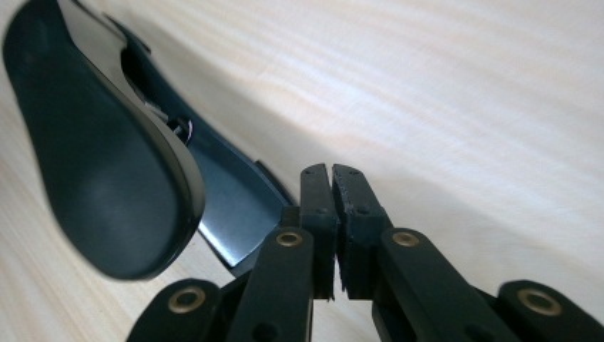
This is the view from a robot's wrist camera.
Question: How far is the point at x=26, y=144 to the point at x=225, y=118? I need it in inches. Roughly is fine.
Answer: 7 in

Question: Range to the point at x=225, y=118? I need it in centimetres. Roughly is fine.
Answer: 19 cm from the camera.

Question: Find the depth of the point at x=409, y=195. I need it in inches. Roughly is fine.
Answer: Approximately 6 in.

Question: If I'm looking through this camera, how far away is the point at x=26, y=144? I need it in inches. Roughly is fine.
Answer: Approximately 9 in.

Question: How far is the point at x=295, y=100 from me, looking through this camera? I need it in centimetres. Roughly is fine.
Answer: Around 18 cm.

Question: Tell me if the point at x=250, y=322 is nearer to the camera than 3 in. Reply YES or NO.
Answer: YES

